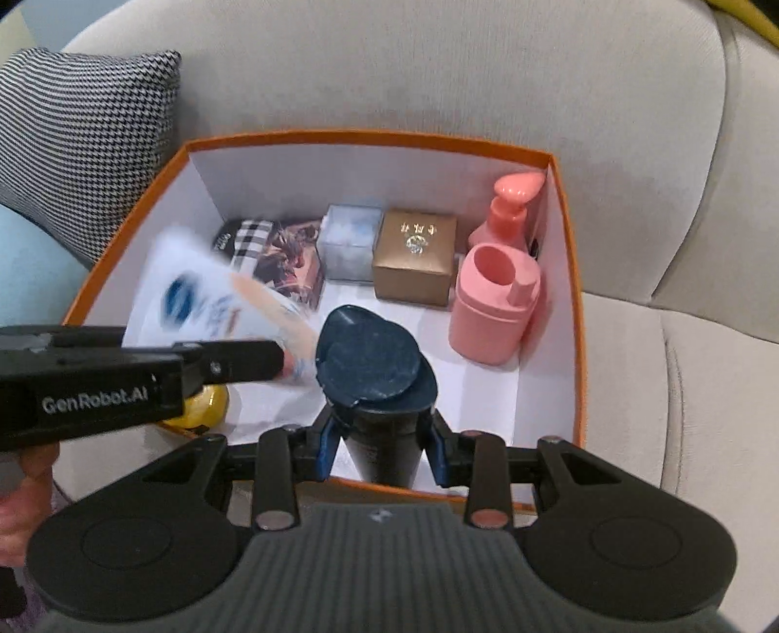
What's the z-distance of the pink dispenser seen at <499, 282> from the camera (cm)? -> It's about 23 cm away.
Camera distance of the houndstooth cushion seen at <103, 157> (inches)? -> About 9 in from the camera.
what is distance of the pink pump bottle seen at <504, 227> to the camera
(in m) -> Looks like 0.23 m.
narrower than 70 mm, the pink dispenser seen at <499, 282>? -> yes
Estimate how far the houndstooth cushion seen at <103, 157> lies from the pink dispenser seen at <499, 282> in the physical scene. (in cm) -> ~35 cm
